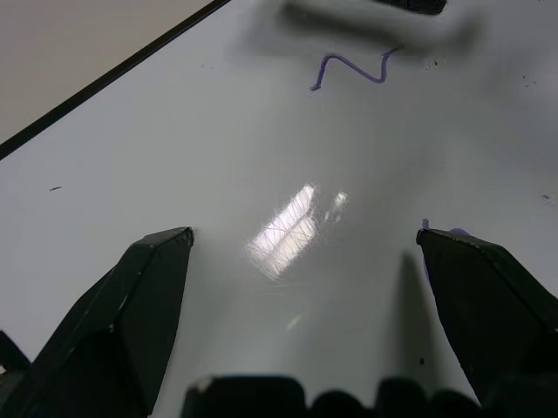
[request] Is the separation between pixel <140, 196> and the camera under 20 centimetres?
[reply] yes
[request] Compared with pixel <518, 361>, is pixel <266, 328> closer to the camera?
[reply] no
[request] camera to pixel <117, 281> distance pls
I need it in centimeters. Roughly is fine.
[reply] It's about 7 centimetres away.
[request] Judging by depth only, is pixel <216, 277> nearer to the viewer than pixel <261, 141>?
[reply] yes
[request] Let me know whether pixel <275, 24> is farther from the camera than 8 centimetres.
[reply] yes
